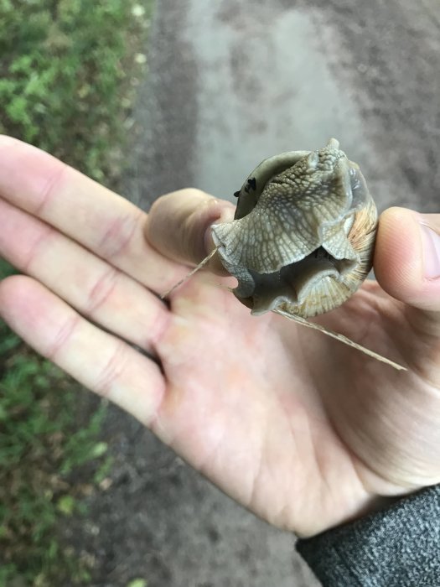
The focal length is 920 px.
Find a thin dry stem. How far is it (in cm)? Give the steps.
Position in the image: (340, 340)
Opposite edges: (275, 309), (407, 370)
Size in pixels = √((407 - 275)² + (370 - 309)²) = 145 px
Real size ≈ 3.4 cm
Depth = focal length × real size / size in pixels = 920 × 3.4 / 145 = 21.6 cm
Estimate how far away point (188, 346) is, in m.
0.269
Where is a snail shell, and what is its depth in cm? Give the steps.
Position in the image: (299, 232)
Opposite edges: (257, 313), (343, 152)
Size in pixels = √((343 - 257)² + (313 - 152)²) = 183 px
Real size ≈ 3.8 cm
Depth = focal length × real size / size in pixels = 920 × 3.8 / 183 = 19.1 cm
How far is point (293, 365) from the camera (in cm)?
26.3
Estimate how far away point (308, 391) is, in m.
0.259
